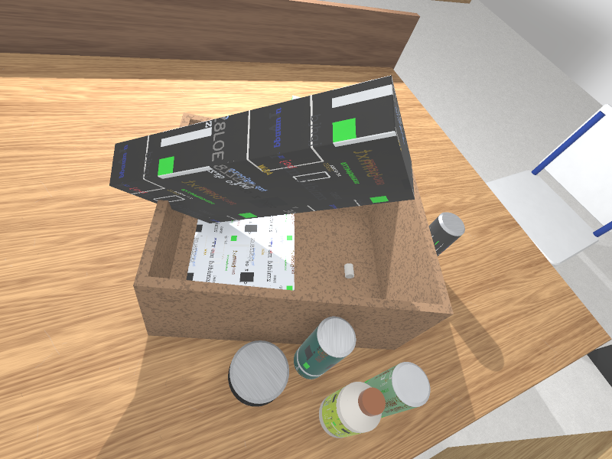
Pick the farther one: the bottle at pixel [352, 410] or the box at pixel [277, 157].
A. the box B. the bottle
B.
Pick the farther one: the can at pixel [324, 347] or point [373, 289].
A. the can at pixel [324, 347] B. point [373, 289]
B.
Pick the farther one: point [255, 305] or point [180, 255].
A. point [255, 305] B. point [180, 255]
B.
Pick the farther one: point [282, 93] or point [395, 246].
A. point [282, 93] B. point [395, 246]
A.
